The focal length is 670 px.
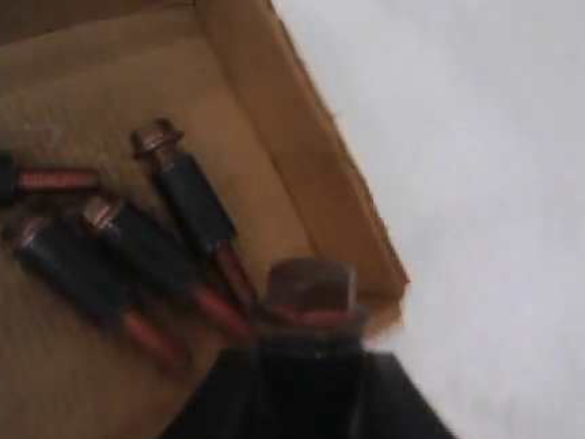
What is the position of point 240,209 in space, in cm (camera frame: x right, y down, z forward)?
(-2.0, -0.4, 26.2)

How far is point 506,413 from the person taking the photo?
29.2 centimetres

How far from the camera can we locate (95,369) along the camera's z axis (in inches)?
9.03

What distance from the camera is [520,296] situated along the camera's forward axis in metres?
0.31

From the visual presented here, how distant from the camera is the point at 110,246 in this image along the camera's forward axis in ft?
0.74

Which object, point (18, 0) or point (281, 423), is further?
point (18, 0)

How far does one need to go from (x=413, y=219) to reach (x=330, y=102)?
0.06 metres

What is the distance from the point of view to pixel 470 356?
291 mm

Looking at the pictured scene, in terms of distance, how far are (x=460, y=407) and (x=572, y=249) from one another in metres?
0.10

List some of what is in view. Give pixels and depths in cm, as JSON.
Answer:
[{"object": "cardboard box", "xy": [307, 144], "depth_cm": 24.8}]

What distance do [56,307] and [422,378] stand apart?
0.485ft

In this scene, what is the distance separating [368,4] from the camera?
12.29 inches

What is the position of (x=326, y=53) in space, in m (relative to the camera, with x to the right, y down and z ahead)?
(0.015, -0.074, 0.297)

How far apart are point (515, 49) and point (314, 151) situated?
15.4 centimetres

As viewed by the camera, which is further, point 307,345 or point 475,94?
point 475,94

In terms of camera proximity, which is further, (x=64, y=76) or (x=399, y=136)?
(x=399, y=136)

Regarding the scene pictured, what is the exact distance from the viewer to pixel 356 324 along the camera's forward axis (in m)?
0.11

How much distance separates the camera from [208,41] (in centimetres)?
27.1
